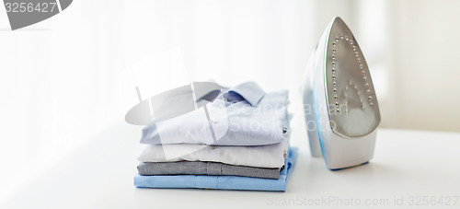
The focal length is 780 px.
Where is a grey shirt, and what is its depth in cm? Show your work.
Position in the image: (205, 168)
Edges: (137, 167), (279, 172)
Size in pixels = sqrt((279 - 137)^2 + (172 - 167)^2) = 142 px
True size ≈ 24.4 cm
Depth = focal length * true size / size in pixels = 780 * 24.4 / 142 = 134.0 cm
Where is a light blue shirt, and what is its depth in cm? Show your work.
Position in the image: (223, 180)
Edges: (134, 184), (289, 173)
Size in pixels = sqrt((289 - 134)^2 + (184 - 173)^2) = 155 px
True size ≈ 26.5 cm
Depth = focal length * true size / size in pixels = 780 * 26.5 / 155 = 133.4 cm
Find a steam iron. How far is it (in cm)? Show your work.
Position in the image: (339, 99)
Edges: (334, 18), (345, 166)
Size in pixels = sqrt((345 - 334)^2 + (166 - 18)^2) = 148 px
True size ≈ 26.5 cm
Depth = focal length * true size / size in pixels = 780 * 26.5 / 148 = 139.7 cm
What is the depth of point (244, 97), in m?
1.479
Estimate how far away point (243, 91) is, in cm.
149.6
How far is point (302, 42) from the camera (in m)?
1.985
